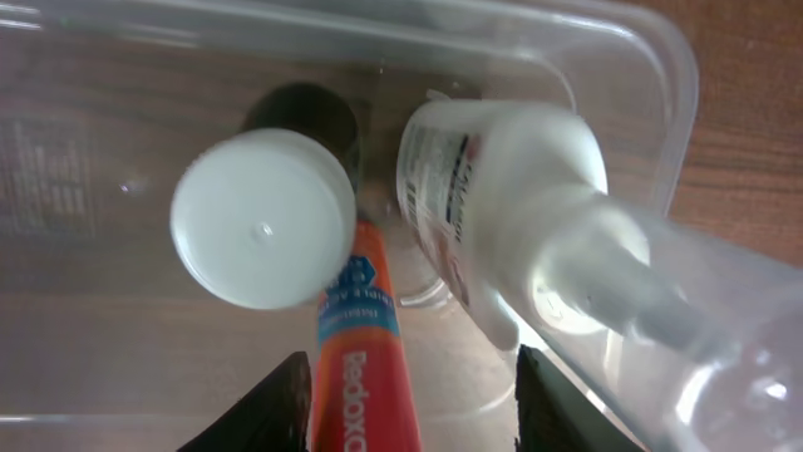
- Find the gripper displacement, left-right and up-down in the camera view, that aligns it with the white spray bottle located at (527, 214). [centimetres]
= 2.5 right, then 4.1 up
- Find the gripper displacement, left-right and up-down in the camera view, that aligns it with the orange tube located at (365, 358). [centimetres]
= 0.7 left, then 0.3 up
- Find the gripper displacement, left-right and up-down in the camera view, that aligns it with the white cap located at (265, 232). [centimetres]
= 2.2 left, then 4.2 up
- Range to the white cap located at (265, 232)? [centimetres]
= 6.7
